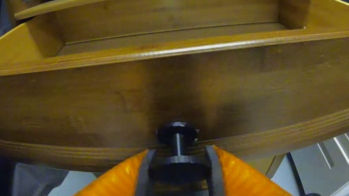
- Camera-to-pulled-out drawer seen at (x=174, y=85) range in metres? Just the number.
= 0.126
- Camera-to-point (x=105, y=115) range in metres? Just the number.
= 0.141
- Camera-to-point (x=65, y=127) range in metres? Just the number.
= 0.150
